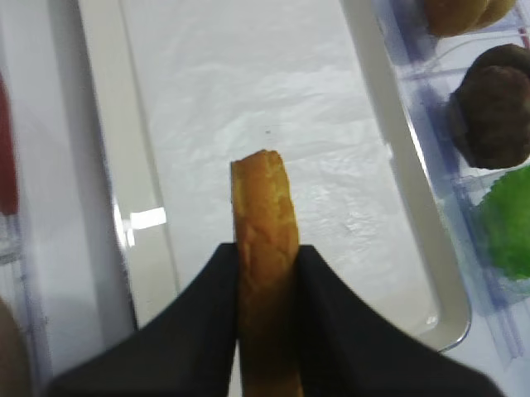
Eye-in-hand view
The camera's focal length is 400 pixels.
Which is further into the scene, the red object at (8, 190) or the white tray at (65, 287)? the white tray
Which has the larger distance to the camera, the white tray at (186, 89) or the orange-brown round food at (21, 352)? the white tray
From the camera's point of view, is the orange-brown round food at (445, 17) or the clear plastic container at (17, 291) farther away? the orange-brown round food
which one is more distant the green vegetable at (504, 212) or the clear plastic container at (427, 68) the clear plastic container
